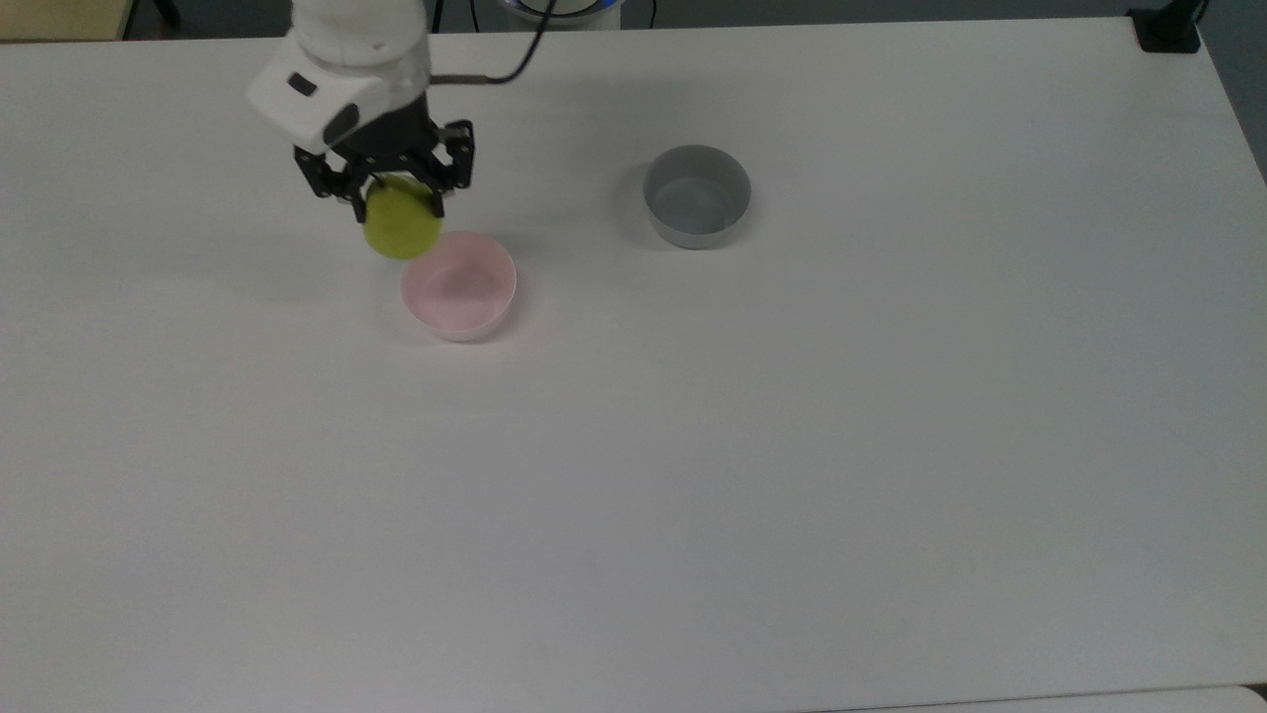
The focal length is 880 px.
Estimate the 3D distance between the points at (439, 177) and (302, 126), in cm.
18.6
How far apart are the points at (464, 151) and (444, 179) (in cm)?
5.0
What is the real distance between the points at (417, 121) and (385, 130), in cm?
2.7
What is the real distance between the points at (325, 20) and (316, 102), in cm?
5.6
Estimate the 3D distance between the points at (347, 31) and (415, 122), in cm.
11.2
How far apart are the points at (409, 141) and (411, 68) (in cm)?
7.6
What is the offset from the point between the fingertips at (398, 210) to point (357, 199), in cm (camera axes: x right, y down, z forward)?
-2.4, -0.3, -4.0
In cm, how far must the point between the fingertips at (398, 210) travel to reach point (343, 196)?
6.0
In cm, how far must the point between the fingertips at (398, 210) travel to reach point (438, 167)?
6.4
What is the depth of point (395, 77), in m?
0.601
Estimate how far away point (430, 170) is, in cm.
74.1
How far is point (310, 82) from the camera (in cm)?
58.6
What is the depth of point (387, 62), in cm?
58.7
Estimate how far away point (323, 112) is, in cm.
58.3
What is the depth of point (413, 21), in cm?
58.3
